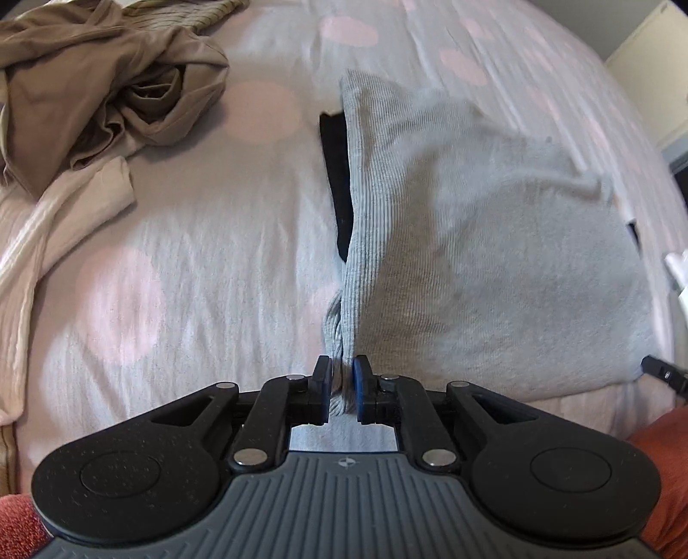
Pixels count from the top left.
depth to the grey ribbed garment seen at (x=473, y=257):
202 millimeters
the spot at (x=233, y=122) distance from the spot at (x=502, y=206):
219 millimeters
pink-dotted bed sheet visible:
Yes
